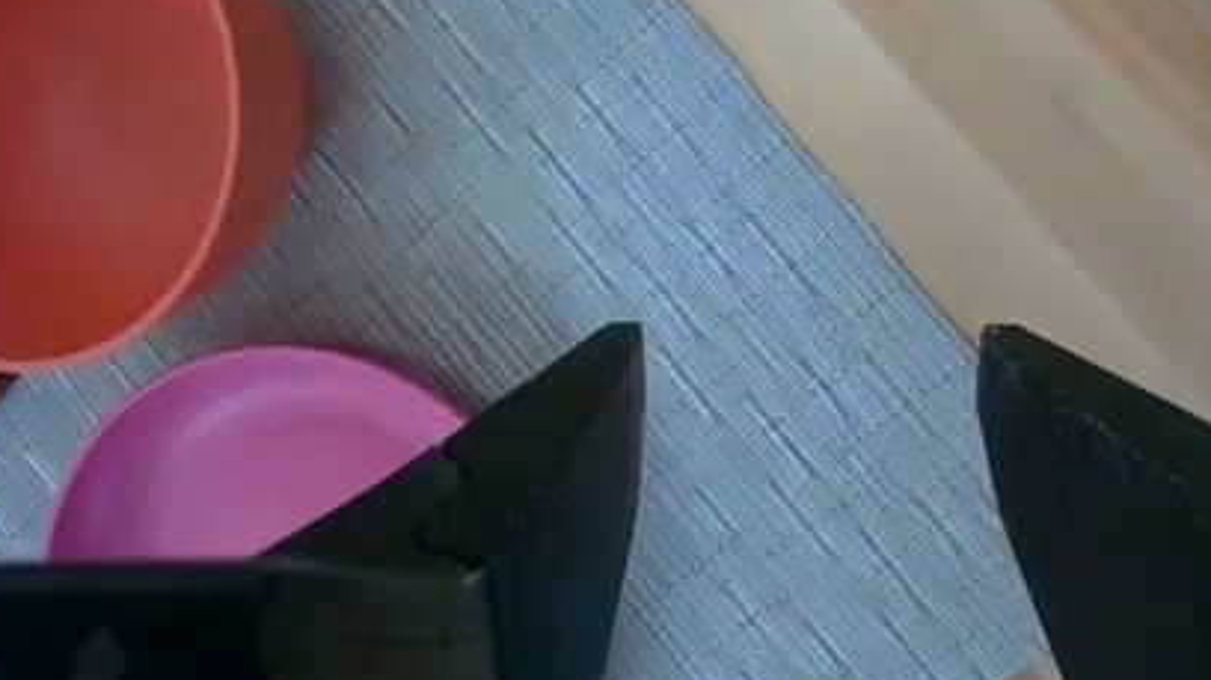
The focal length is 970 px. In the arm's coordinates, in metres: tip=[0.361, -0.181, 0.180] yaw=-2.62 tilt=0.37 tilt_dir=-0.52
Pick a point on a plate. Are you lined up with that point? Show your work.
Plate: at (247, 470)
Where the gripper would land: (881, 242)
Error right in the picture ~ -0.219 m
Error up in the picture ~ -0.083 m
Picture right, in the arm's axes = (cos(yaw), sin(yaw)) = (cos(-2.62), sin(-2.62)) = (-0.867, -0.498)
Picture up, in the arm's axes = (-sin(yaw), cos(yaw)) = (0.498, -0.867)
Move = error right * picture right + error up * picture up = -0.219 * (-0.867, -0.498) + (-0.083) * (0.498, -0.867) = (0.149, 0.181) m
Goal = tip + move = (0.361, -0.181) + (0.149, 0.181) = (0.510, 0.000) m
Length of the move = sqrt(0.149**2 + 0.181**2) = 0.234 m
Lined up (within 0.02 m)? 0.234 >= 0.02, so no
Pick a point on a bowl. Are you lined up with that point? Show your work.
Bowl: at (10, 99)
Where the gripper would land: (881, 242)
Error right in the picture ~ -0.280 m
Error up in the picture ~ 0.045 m
Picture right, in the arm's axes = (cos(yaw), sin(yaw)) = (cos(-2.62), sin(-2.62)) = (-0.867, -0.498)
Picture up, in the arm's axes = (-sin(yaw), cos(yaw)) = (0.498, -0.867)
Move = error right * picture right + error up * picture up = -0.280 * (-0.867, -0.498) + 0.045 * (0.498, -0.867) = (0.265, 0.100) m
Goal = tip + move = (0.361, -0.181) + (0.265, 0.100) = (0.626, -0.081) m
Length of the move = sqrt(0.265**2 + 0.100**2) = 0.283 m
Lined up (within 0.02 m)? 0.283 >= 0.02, so no
